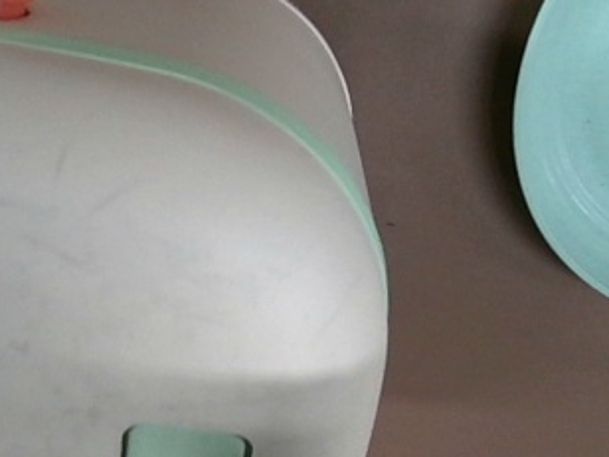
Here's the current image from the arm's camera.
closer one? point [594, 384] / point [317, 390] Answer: Point [317, 390].
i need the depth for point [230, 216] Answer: 13.3 centimetres.
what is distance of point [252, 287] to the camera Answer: 13.6 centimetres.
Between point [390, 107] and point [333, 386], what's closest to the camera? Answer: Point [333, 386].
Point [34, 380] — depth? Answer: 13.9 centimetres.
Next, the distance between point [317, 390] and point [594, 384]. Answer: 26.2 centimetres.
